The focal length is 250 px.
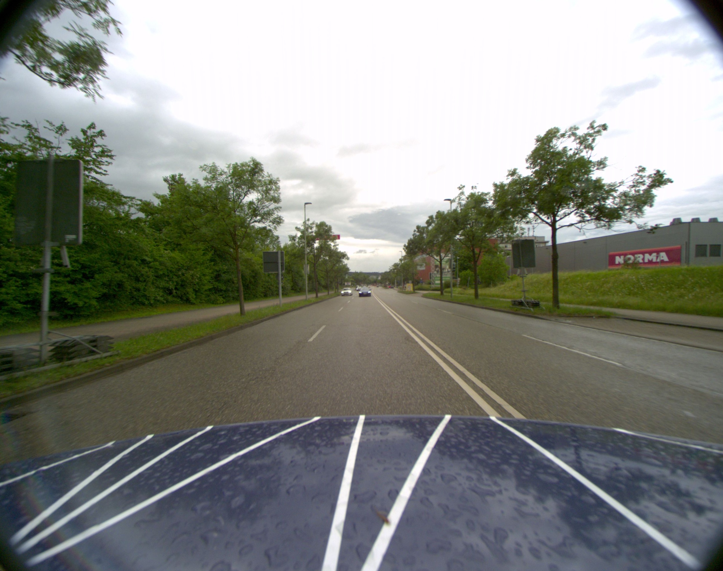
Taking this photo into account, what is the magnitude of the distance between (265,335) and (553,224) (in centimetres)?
1462

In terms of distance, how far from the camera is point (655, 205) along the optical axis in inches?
351

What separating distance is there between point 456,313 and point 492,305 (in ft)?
13.7

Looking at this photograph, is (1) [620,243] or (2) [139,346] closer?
(2) [139,346]

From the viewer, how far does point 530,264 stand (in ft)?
46.6

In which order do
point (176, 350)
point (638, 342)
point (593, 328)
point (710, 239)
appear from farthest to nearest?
point (710, 239) → point (593, 328) → point (638, 342) → point (176, 350)

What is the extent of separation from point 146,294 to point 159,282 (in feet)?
5.58

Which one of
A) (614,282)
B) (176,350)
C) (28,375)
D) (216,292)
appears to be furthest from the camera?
(216,292)

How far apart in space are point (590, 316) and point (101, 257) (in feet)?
78.2

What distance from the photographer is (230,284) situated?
978 inches

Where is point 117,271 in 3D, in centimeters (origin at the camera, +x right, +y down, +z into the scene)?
(-1348, -94, 1397)

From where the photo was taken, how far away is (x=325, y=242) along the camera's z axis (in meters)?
30.1

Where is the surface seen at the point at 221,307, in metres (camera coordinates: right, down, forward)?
(-11.34, 1.50, 20.31)

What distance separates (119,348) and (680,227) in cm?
7288

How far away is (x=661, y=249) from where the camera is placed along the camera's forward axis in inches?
1841

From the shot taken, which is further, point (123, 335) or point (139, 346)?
point (123, 335)

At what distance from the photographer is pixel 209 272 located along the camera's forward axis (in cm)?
2137

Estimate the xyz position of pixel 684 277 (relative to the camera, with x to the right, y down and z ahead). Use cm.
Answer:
(1838, -59, 1448)

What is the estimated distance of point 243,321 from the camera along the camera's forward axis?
37.2 ft

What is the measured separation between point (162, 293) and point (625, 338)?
957 inches

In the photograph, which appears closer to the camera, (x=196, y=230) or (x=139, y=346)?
(x=139, y=346)

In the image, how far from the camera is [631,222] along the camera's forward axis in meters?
11.2

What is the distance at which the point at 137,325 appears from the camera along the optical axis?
1114 centimetres
